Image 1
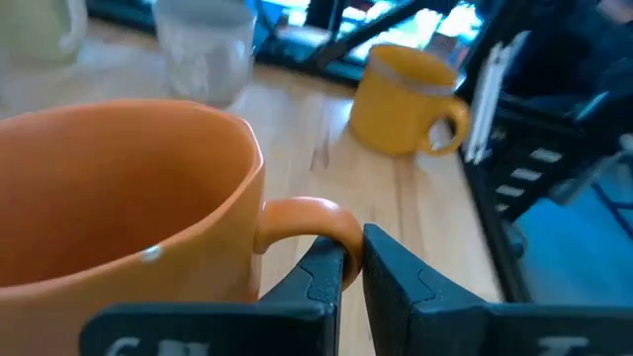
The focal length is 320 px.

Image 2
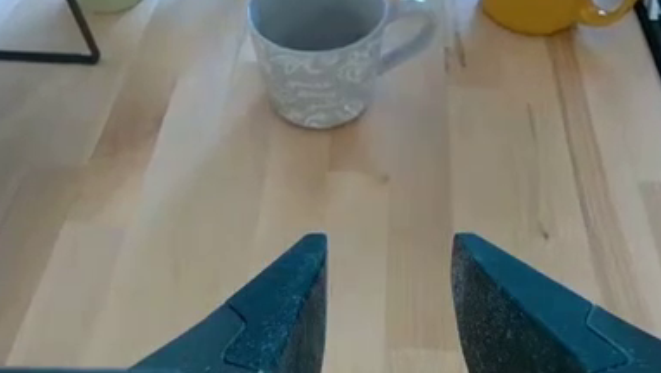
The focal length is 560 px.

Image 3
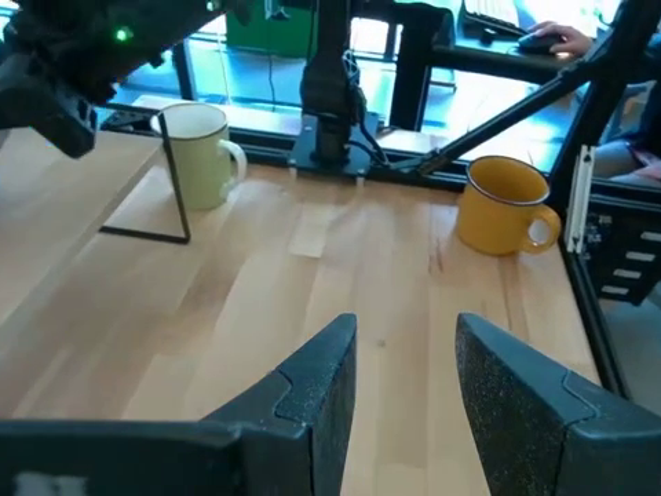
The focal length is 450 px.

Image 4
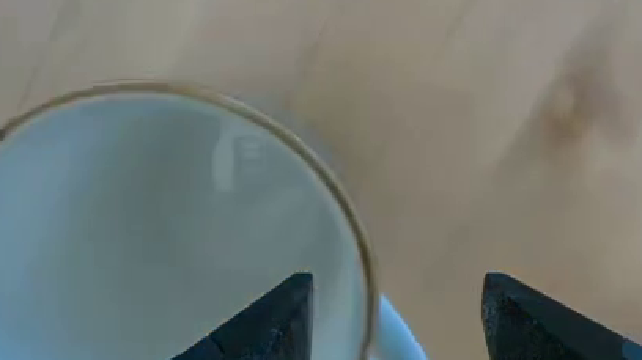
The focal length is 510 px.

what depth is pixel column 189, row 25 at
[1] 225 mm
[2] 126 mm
1
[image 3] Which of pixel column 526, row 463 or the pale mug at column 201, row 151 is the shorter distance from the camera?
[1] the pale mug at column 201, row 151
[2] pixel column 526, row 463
2
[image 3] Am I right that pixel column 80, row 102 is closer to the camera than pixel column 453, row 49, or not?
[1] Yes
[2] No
1
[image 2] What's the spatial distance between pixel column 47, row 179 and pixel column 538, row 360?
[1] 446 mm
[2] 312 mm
1
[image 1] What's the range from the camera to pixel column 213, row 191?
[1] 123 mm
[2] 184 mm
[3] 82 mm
1
